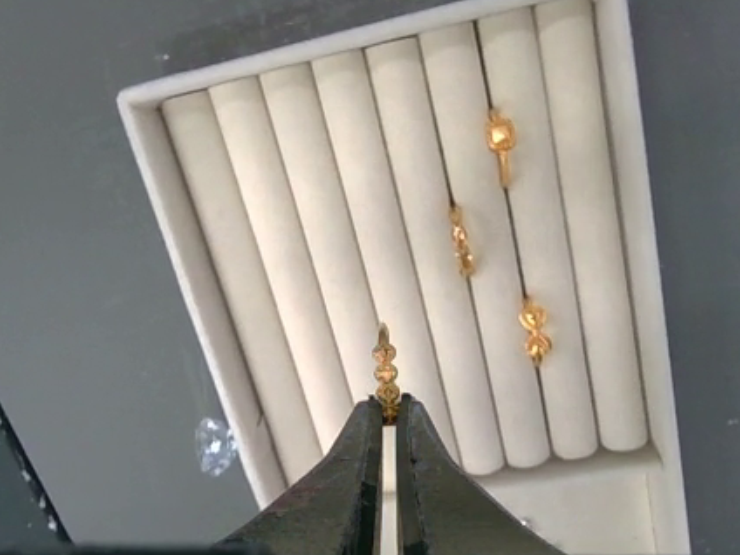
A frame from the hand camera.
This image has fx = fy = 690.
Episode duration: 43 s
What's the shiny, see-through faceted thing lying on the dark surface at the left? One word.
Gem

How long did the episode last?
The episode lasted 43 seconds.

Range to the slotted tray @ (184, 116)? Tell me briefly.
About 19.9 cm from the camera.

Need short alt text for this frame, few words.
Robot gripper at a jewelry tray

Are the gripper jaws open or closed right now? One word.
Closed

